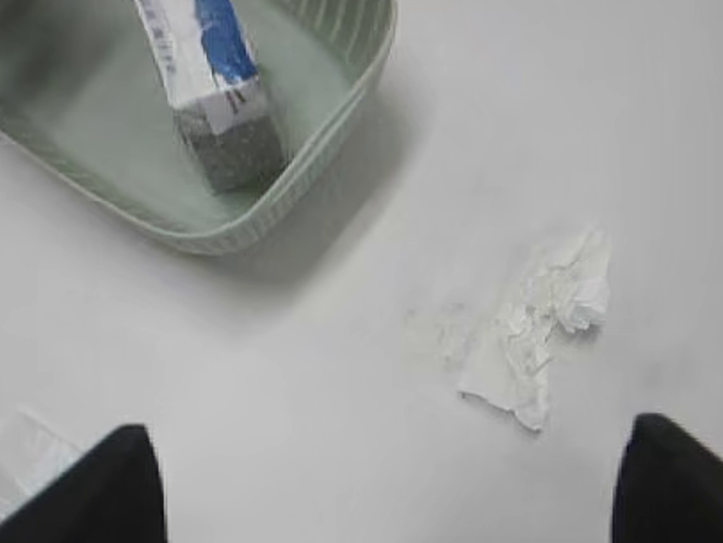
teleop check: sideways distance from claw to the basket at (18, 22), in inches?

left: 7.1

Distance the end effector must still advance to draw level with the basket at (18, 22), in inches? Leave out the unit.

14.2

